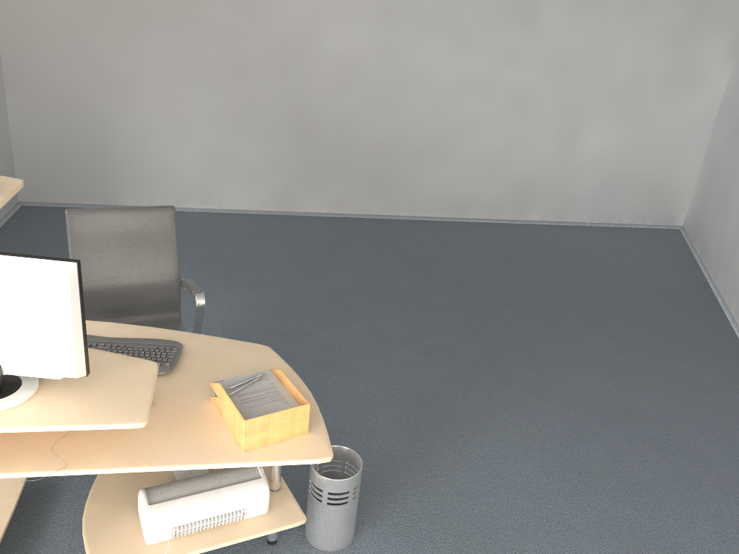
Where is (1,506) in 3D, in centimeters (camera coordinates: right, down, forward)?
(-142, 88, 246)

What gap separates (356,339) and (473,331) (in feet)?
2.82

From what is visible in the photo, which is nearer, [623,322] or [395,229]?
[623,322]

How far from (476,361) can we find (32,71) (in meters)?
4.47

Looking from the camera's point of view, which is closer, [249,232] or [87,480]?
[87,480]

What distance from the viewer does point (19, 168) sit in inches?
228

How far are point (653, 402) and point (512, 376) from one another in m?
0.85

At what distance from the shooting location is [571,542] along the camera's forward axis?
9.09 ft

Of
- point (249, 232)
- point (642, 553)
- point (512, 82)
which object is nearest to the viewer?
point (642, 553)

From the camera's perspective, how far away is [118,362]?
6.88 ft

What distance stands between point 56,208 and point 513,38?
180 inches

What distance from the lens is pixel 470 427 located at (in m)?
3.46

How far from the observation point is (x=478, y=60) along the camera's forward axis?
20.2 ft

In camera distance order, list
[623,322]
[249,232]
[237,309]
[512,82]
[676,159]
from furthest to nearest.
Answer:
[676,159]
[512,82]
[249,232]
[623,322]
[237,309]

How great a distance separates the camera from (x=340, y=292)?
4.86 meters

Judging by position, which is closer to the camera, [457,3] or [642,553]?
[642,553]

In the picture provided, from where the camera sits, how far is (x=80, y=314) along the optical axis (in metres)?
1.85

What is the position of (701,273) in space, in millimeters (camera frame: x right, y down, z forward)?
(3134, -31, 6048)

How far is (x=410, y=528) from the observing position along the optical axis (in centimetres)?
275

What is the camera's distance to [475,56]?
613 centimetres

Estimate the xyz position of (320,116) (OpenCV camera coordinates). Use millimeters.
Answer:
(-464, -1529, 6095)

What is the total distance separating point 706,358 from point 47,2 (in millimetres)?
5833

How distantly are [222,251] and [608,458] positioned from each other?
11.2 ft
